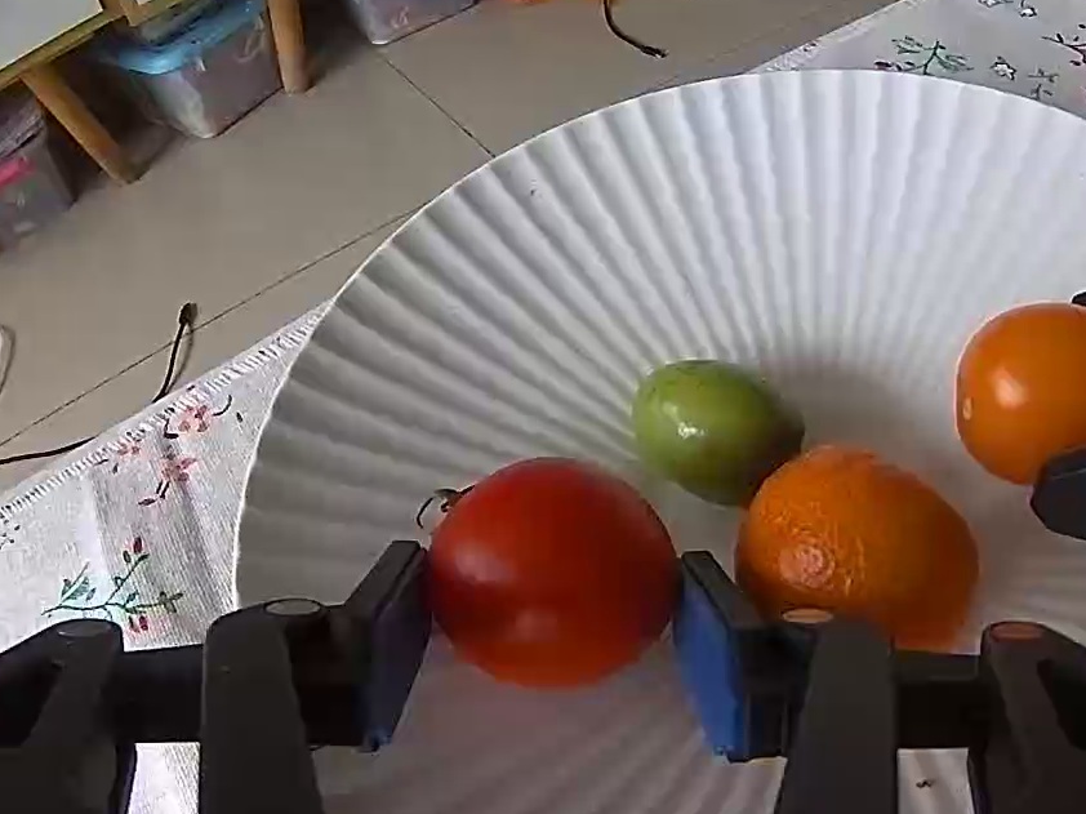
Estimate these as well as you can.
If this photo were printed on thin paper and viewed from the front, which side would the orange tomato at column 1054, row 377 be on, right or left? right
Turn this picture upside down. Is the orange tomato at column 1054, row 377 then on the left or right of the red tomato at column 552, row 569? left
